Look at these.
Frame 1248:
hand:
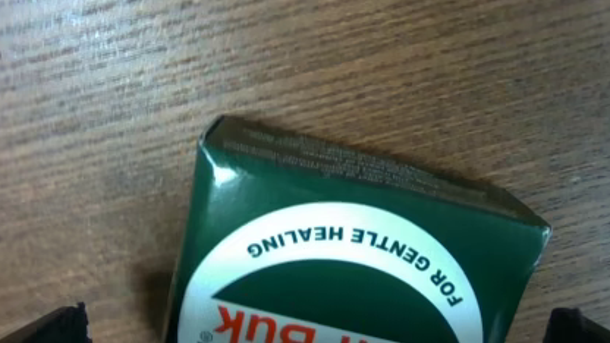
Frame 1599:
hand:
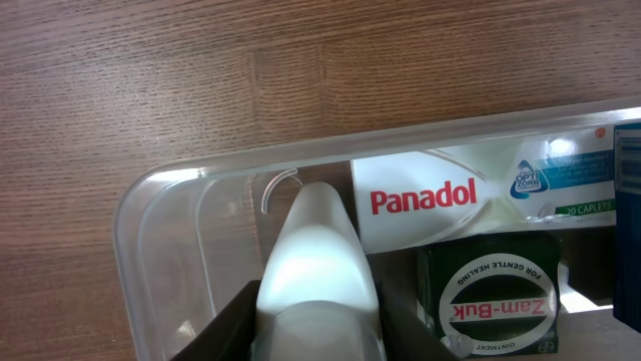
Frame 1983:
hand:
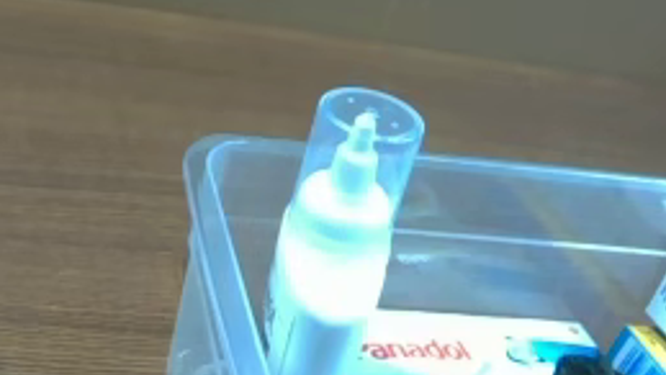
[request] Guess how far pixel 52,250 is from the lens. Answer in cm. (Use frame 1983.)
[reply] 36.6 centimetres
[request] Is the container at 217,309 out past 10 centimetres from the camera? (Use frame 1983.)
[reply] Yes
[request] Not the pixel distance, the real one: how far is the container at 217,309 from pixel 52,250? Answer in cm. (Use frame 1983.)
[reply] 16.3 centimetres
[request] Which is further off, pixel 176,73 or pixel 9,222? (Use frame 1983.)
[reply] Pixel 176,73
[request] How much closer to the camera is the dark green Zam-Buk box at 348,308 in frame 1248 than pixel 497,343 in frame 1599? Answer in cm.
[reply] 7.6 centimetres
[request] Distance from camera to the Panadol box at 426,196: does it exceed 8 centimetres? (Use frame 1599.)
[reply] Yes
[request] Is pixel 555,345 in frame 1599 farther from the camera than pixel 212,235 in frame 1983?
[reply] No
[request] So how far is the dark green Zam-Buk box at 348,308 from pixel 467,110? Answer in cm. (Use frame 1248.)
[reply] 5.0 centimetres
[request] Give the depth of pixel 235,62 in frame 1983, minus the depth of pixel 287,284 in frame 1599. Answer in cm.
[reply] 49.6 centimetres
